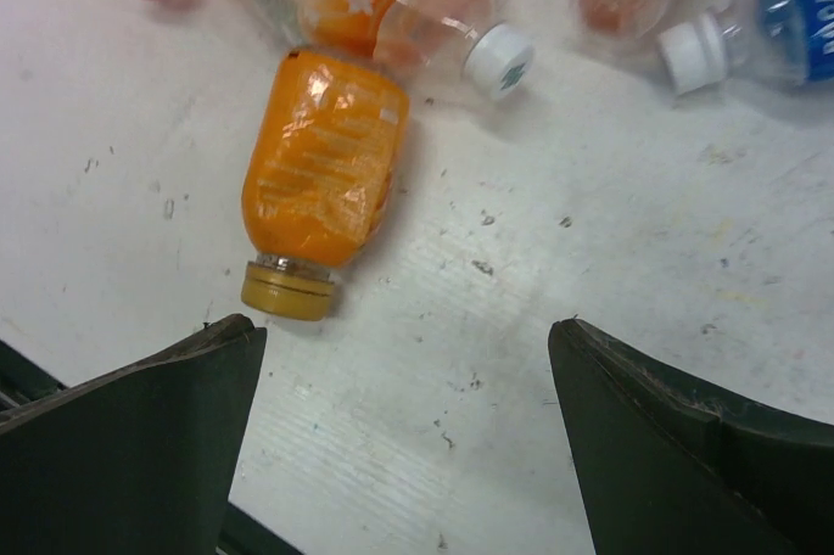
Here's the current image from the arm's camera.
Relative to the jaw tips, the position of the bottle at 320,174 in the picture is higher.
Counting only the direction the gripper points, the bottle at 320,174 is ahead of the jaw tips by 0.094 metres.
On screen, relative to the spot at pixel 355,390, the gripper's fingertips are higher.
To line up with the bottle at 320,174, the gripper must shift left.
